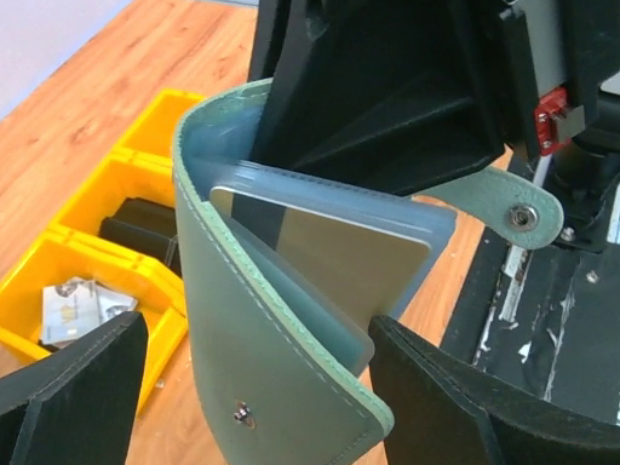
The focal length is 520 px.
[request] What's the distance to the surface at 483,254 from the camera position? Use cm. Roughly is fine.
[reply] 56 centimetres
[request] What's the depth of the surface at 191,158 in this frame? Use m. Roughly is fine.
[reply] 0.12 metres
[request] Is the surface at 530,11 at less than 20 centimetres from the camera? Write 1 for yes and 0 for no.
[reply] 1
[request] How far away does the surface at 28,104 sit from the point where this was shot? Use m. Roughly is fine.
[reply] 0.78 metres
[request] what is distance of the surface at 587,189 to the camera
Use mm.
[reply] 584 millimetres
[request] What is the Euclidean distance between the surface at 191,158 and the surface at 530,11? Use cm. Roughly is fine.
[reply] 8 centimetres
